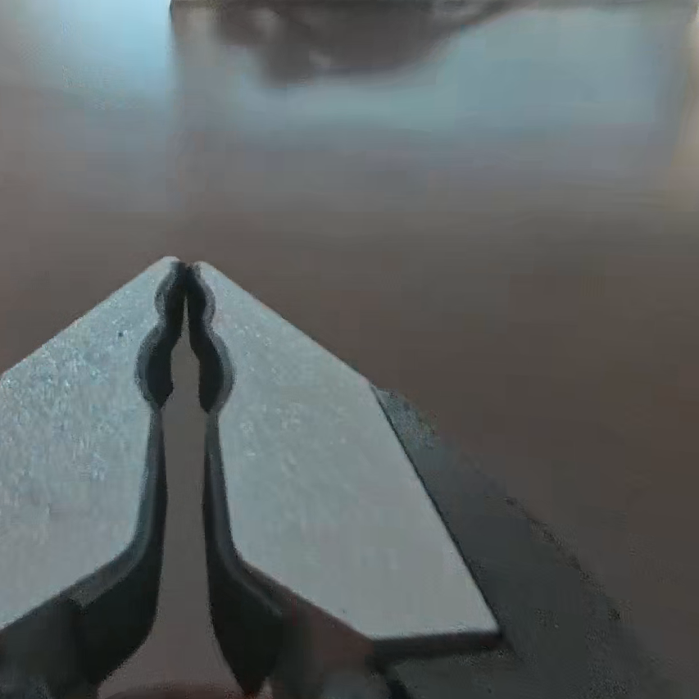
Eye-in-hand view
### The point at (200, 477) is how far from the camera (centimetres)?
18.9 cm

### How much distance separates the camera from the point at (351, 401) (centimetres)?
9.6 cm

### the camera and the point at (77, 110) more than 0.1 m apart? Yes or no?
yes

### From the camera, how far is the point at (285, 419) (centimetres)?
9.1 cm

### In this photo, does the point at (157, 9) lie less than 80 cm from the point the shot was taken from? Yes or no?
yes

